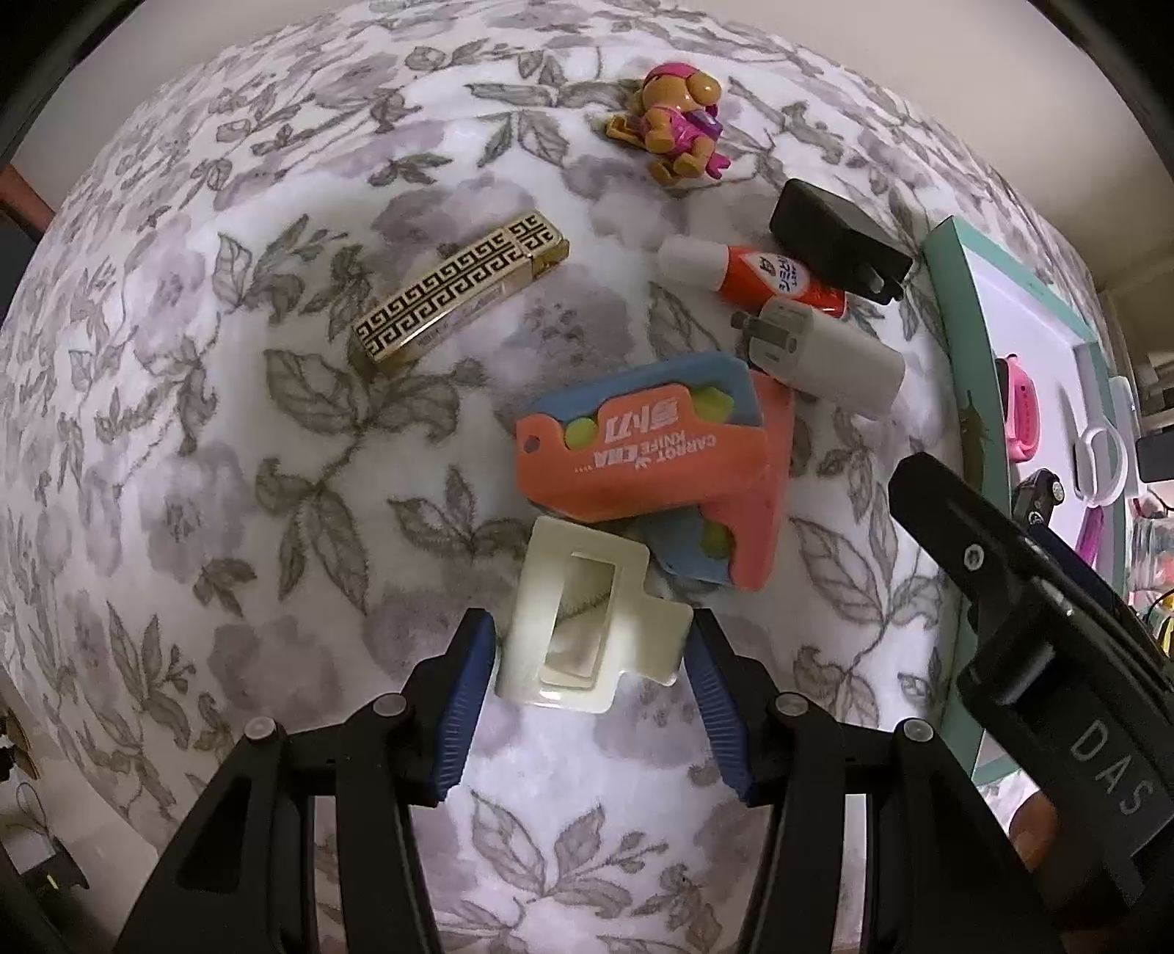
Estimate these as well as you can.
If this photo were flipped top-to-bottom, on which side would the floral cloth at pixel (234,528) appear, left or right?
left
Someone directly in front of the camera, looking back at it, wants to face the floral cloth at pixel (234,528). Should they turn right or left?
right
